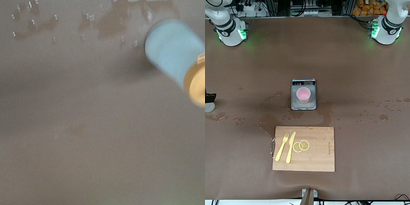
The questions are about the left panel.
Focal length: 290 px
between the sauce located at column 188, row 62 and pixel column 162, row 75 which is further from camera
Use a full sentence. In terms of distance to the camera, between the sauce located at column 188, row 62 and pixel column 162, row 75 the larger belongs to pixel column 162, row 75.
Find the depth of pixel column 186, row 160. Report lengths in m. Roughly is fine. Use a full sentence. Pixel column 186, row 160 appears at a camera distance of 0.61 m.
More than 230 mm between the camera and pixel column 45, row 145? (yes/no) Yes.
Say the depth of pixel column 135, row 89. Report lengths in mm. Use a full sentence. Pixel column 135, row 89 has a depth from the camera of 513 mm.
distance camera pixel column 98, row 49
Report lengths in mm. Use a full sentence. Pixel column 98, row 49 has a depth from the camera of 468 mm.
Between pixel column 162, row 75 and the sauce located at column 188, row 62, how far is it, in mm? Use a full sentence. The vector from the sauce located at column 188, row 62 to pixel column 162, row 75 has a length of 155 mm.
